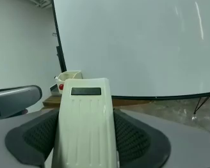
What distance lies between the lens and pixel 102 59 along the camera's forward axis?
460mm

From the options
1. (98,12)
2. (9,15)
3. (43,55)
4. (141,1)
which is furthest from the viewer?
(43,55)

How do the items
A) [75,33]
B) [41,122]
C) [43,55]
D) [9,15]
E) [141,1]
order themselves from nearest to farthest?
[41,122], [141,1], [75,33], [9,15], [43,55]

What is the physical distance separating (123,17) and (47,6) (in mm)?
2739

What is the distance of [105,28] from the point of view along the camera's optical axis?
392 mm

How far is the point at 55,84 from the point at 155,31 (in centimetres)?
267.3

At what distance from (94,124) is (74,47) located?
1.629 feet

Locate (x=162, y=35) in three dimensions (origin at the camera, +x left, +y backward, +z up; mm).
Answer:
(-231, -329, 175)

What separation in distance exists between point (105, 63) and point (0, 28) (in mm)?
1915

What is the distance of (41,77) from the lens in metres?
1.972

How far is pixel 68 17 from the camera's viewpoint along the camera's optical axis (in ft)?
1.394

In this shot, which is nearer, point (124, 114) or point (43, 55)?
point (124, 114)

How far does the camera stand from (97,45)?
0.439 m

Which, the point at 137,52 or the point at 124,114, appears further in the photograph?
the point at 137,52

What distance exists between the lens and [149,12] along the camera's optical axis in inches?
12.00

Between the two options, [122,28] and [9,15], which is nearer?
[122,28]

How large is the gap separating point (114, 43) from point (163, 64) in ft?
0.739

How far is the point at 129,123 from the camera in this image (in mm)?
76

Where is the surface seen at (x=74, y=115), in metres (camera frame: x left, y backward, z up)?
(0.027, -0.089, -0.030)

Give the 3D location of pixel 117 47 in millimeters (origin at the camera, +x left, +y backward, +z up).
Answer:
(-59, -410, 158)

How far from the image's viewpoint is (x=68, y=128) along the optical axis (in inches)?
3.28

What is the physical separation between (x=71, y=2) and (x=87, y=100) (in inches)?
21.93

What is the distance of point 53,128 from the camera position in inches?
3.22
